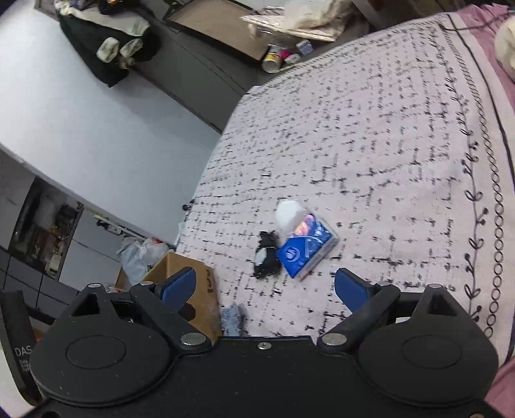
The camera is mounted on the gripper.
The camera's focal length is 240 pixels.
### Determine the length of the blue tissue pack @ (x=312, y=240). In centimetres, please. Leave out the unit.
7.0

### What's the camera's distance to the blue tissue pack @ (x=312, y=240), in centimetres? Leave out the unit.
26.7

